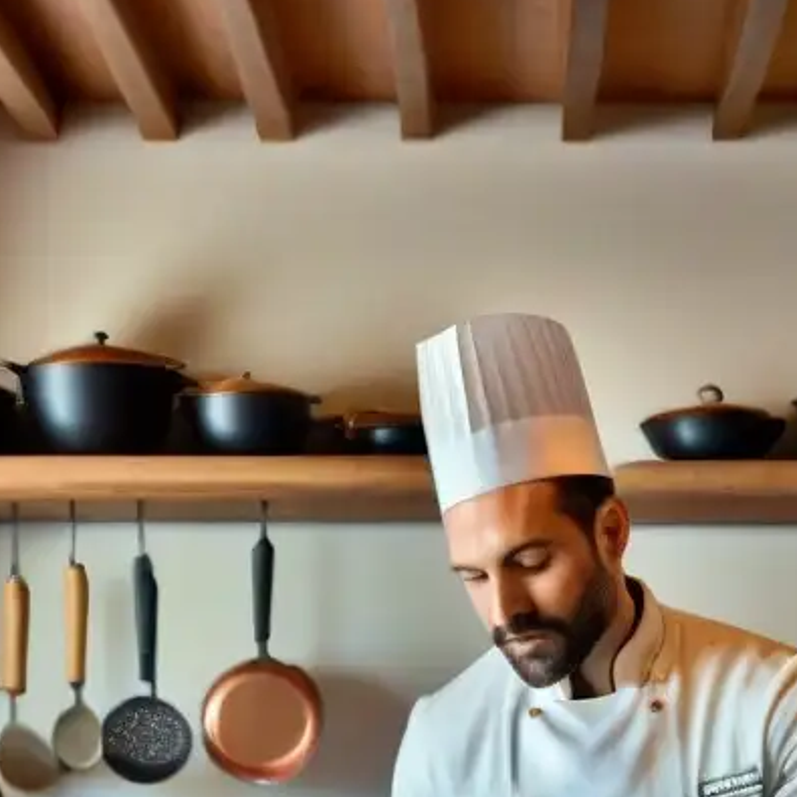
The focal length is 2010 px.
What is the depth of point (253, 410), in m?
3.34
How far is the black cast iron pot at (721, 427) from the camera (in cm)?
333.0
